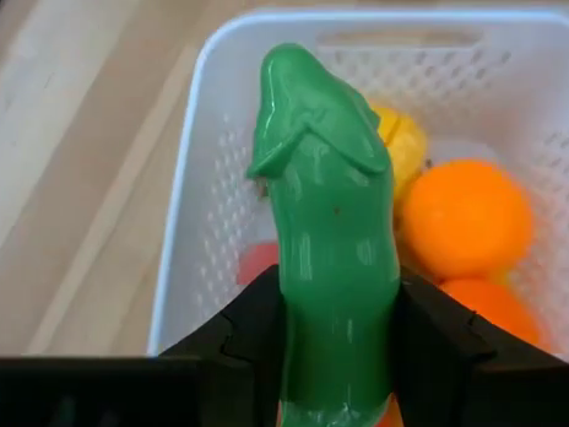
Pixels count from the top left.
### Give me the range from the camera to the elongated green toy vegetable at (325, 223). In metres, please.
0.080

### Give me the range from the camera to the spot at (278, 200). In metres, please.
0.085

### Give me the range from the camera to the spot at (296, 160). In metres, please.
0.081

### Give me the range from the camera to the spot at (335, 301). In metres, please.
0.081

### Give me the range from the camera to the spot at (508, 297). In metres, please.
0.143

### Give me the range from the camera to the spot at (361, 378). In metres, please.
0.082

